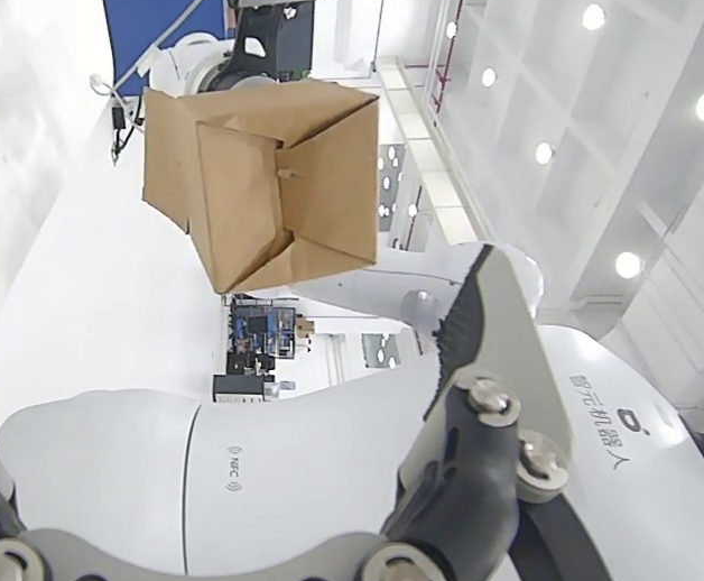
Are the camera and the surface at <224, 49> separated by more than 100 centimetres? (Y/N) N.
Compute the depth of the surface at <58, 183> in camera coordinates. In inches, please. 19.6
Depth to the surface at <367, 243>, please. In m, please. 0.259
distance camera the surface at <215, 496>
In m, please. 0.438
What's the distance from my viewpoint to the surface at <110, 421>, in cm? 47.0
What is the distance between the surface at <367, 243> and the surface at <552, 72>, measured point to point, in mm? 6785
